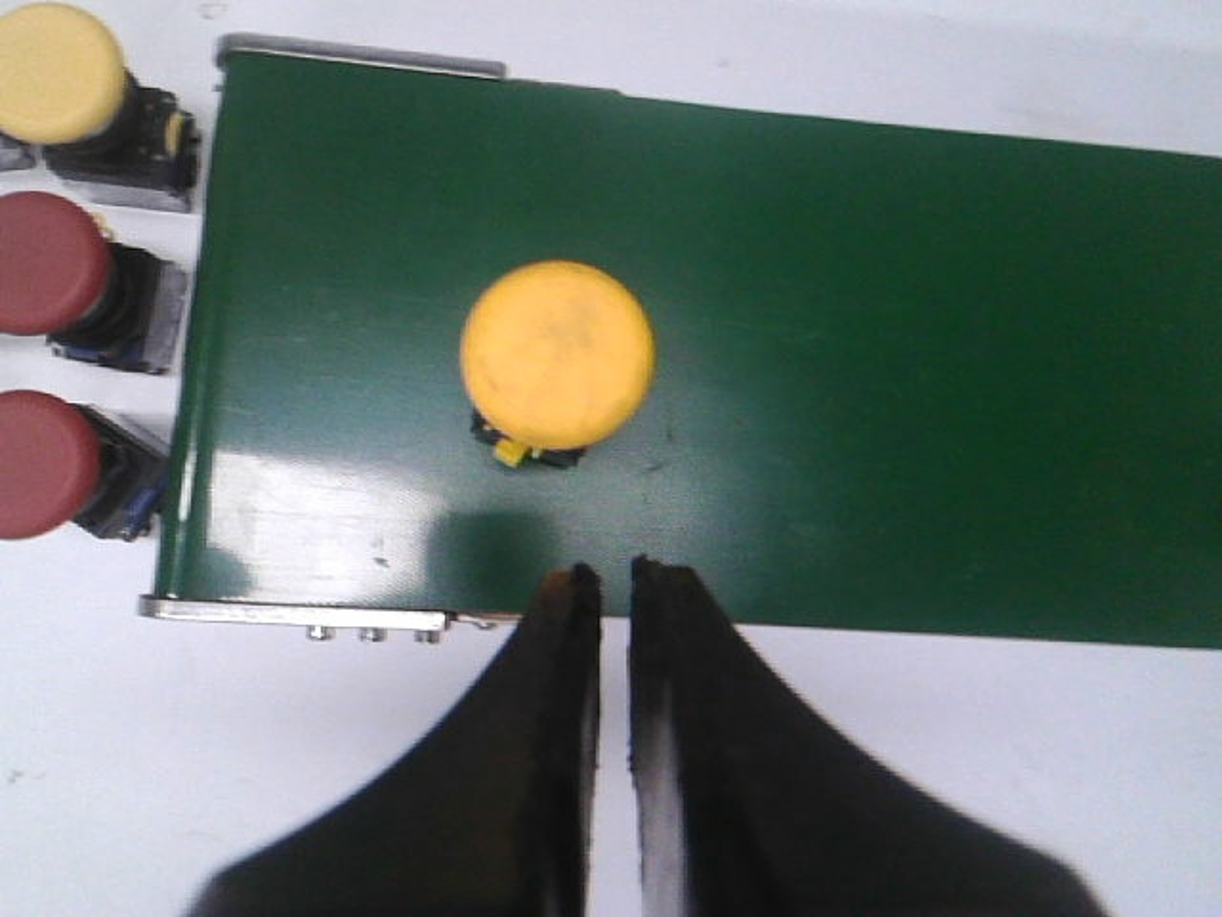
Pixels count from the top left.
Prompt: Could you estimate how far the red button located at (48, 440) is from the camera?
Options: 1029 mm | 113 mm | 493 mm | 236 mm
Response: 236 mm

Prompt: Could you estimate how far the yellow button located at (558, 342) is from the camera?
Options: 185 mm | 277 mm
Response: 185 mm

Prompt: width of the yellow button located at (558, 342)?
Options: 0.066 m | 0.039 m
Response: 0.039 m

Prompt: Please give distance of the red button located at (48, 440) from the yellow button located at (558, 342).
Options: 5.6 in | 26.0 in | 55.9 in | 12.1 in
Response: 5.6 in

